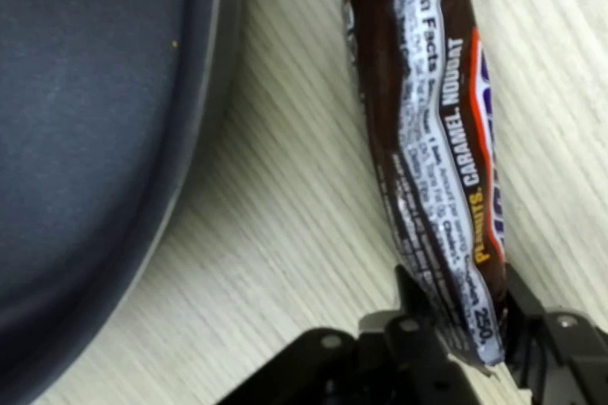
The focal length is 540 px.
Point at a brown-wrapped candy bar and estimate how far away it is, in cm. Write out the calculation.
Position in the image: (414, 41)
Opposite edges: (378, 181), (493, 158)
Apparent size = √((493 − 378)² + (181 − 158)²) = 117 px
True size ≈ 3.0 cm
Distance from the camera = focal length × true size ÷ apparent size = 540 × 3.0 ÷ 117 = 13.8 cm
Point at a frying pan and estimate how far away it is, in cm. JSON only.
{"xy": [67, 71], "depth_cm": 16.3}
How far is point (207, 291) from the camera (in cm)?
18.3
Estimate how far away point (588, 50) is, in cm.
15.3
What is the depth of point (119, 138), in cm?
16.6
